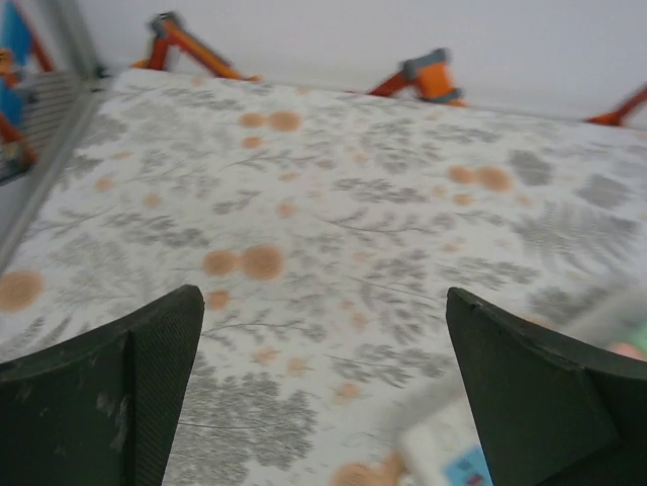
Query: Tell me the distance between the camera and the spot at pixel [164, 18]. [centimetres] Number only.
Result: 50.0
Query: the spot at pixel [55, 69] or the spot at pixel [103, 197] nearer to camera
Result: spot at pixel [103, 197]
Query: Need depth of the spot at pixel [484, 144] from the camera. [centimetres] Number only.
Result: 50.6
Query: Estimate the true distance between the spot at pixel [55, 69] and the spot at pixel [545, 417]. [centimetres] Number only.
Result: 63.0
